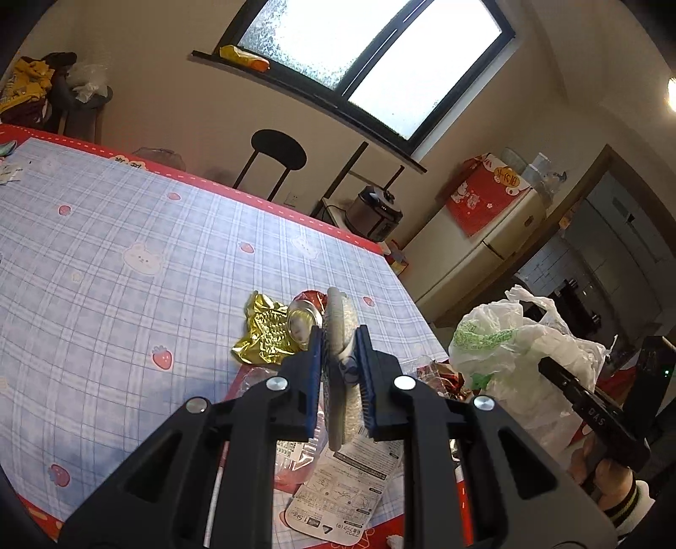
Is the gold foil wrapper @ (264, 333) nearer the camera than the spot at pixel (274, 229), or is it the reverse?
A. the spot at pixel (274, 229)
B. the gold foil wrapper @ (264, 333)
B. the gold foil wrapper @ (264, 333)
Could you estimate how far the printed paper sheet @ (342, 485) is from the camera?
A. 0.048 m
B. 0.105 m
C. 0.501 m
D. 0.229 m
D. 0.229 m
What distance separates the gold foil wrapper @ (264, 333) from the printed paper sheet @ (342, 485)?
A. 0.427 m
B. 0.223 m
B. 0.223 m
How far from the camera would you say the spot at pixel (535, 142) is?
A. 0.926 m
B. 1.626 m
B. 1.626 m
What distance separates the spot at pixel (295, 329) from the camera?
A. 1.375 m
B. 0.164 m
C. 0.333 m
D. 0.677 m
C. 0.333 m
